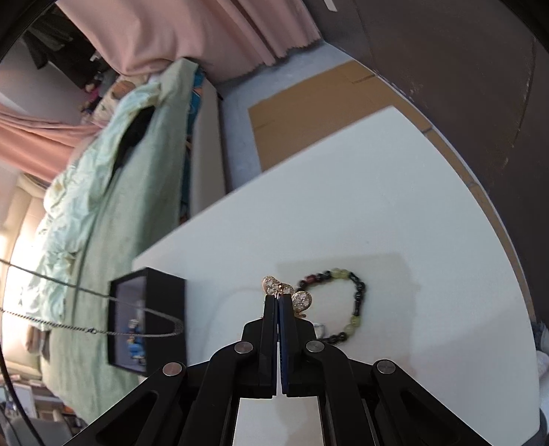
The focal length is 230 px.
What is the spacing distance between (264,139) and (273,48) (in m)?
0.750

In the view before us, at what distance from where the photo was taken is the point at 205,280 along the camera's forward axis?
0.234 m

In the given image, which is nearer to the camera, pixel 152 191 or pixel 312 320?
pixel 312 320

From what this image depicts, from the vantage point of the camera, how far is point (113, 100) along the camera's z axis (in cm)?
117.0

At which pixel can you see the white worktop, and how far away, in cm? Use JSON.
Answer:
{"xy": [421, 219], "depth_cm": 15.1}

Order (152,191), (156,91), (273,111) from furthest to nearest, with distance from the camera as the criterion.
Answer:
(273,111) → (156,91) → (152,191)

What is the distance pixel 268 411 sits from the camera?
14.5 cm

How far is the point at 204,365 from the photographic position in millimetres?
67

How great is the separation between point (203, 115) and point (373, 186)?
37.12 inches

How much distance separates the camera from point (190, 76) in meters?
0.956

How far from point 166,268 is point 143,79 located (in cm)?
156.0

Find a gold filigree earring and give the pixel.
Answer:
(287, 291)

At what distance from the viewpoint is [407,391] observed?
0.046m

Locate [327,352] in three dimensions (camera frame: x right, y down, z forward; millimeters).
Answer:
(19, 45, 69)

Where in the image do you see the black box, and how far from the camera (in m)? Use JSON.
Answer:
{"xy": [150, 319], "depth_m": 0.185}

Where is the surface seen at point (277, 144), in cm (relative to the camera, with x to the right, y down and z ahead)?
(1.2, -33.2, 92.2)

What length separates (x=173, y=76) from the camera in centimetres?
84.9

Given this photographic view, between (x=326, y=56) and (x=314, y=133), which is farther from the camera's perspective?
(x=326, y=56)

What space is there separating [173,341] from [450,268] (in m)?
0.261

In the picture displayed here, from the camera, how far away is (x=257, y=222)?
0.230 m

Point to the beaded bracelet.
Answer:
(338, 308)
